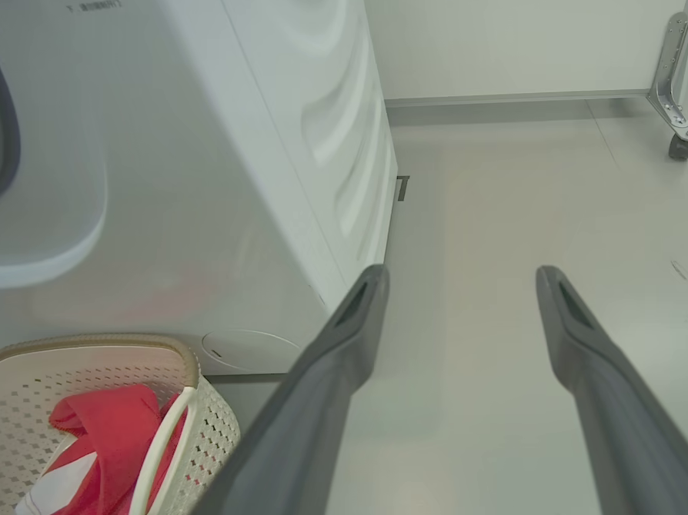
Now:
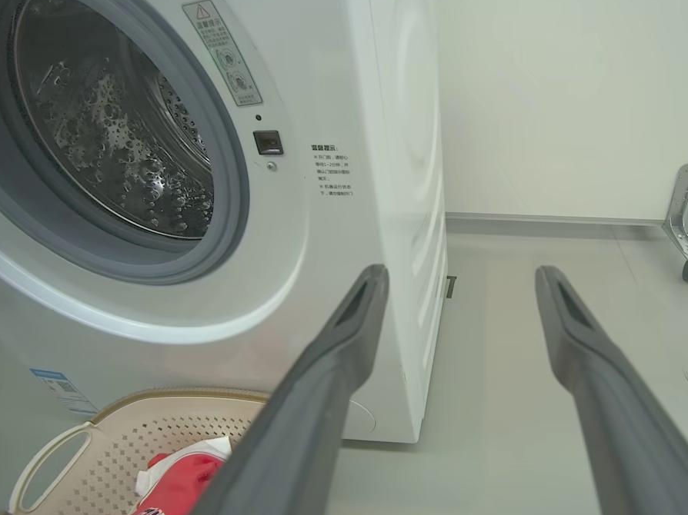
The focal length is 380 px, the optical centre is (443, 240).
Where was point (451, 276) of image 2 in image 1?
[402, 176]
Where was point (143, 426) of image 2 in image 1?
[24, 388]
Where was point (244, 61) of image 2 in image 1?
out of view
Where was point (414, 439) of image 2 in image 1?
hidden
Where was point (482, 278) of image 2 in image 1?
[440, 175]
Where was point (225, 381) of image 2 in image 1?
[100, 327]
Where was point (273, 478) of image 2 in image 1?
on the gripper
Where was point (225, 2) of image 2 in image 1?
out of view
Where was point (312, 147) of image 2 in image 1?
out of view
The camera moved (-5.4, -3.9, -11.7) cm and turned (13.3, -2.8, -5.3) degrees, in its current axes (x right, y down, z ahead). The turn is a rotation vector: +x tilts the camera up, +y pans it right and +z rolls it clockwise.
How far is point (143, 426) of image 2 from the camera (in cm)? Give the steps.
Match in image 1: (24, 388)
Lens distortion: too large to triangulate
Estimated depth ~ 47.0 cm
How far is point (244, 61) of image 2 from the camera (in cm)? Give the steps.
Match in image 1: out of view, so can't triangulate
Estimated depth ~ 27.5 cm
